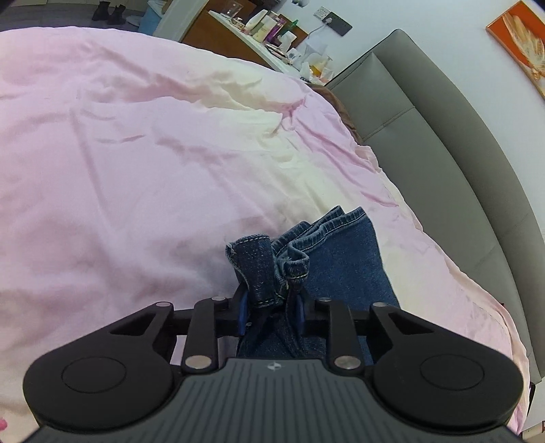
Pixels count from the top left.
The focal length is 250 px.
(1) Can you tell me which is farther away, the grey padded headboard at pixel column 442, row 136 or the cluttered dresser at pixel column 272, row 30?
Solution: cluttered dresser
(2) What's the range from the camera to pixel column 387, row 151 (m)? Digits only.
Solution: 0.863
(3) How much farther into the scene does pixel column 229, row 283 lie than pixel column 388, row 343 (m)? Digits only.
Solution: 0.135
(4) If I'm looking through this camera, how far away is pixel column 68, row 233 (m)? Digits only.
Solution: 0.129
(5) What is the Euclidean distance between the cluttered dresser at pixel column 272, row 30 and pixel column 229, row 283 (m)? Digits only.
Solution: 1.274
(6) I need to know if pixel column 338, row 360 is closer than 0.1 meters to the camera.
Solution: yes
